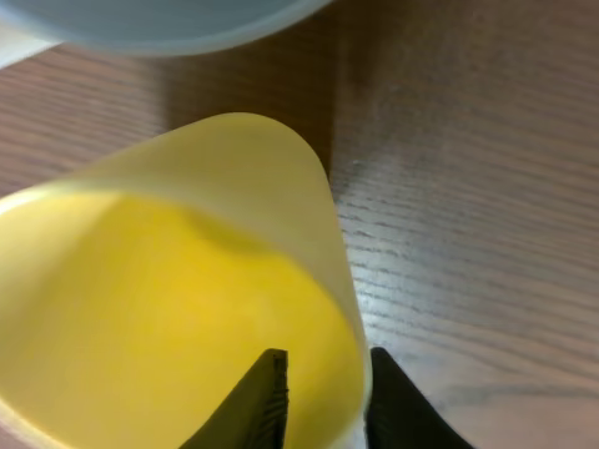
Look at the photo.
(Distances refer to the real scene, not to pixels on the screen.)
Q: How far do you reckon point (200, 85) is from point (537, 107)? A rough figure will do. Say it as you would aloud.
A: Eleven centimetres
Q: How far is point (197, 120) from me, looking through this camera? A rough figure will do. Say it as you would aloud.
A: Fourteen centimetres
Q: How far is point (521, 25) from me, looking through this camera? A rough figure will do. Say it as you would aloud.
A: Eleven centimetres
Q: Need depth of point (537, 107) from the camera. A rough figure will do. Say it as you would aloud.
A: Twelve centimetres
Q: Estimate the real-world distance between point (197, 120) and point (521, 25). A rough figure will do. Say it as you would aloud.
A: Ten centimetres
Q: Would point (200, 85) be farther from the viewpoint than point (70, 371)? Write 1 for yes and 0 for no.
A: 1
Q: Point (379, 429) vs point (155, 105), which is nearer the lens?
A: Point (379, 429)
